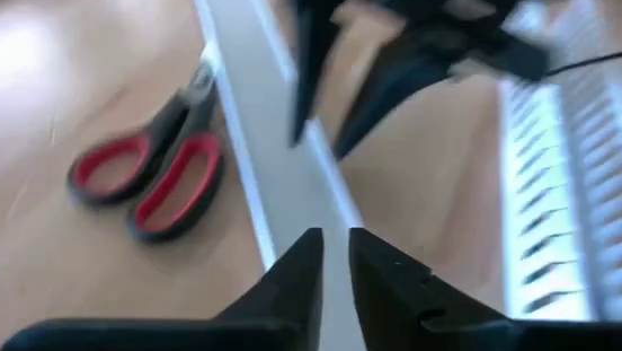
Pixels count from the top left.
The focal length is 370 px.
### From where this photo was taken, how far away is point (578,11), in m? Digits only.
0.321

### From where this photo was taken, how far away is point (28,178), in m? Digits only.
0.190

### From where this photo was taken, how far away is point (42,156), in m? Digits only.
0.199

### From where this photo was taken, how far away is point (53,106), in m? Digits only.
0.221

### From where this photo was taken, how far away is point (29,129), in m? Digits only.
0.209

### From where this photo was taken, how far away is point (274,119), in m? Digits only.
0.242

